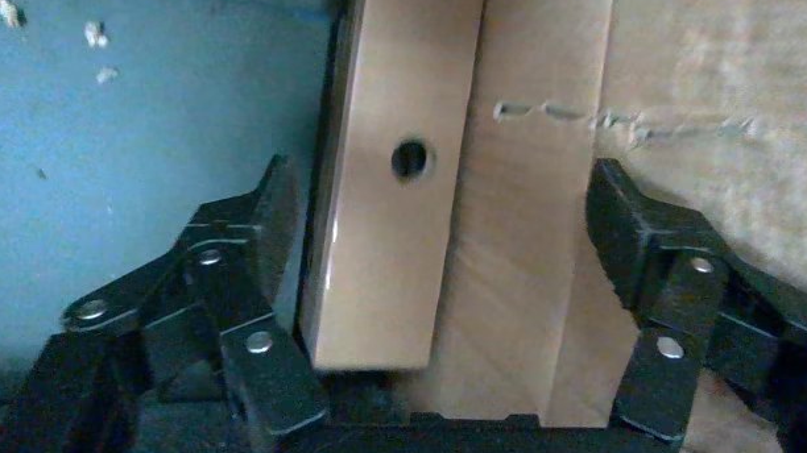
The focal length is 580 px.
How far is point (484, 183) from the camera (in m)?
0.21
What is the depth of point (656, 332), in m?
0.09
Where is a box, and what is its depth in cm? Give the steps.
Location: (389, 200)
Endpoints: (329, 148), (457, 167)
Span in the image = sqrt((457 - 329)^2 + (167 - 148)^2) = 129 px
Actual span: about 5.0 cm
Distance = focal length * actual span / span in the image = 580 * 5.0 / 129 = 22.5 cm
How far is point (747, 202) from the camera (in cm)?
12.3
